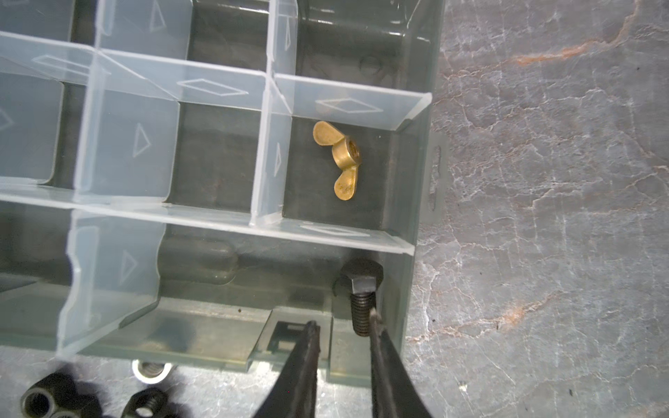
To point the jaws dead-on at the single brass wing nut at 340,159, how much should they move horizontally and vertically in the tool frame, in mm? 4 millimeters to the left, 46 millimeters up
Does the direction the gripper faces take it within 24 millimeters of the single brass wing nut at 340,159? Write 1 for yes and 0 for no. 0
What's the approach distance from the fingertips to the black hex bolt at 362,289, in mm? 40 millimeters
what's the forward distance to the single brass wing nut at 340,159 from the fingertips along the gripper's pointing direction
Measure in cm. 7.7 centimeters
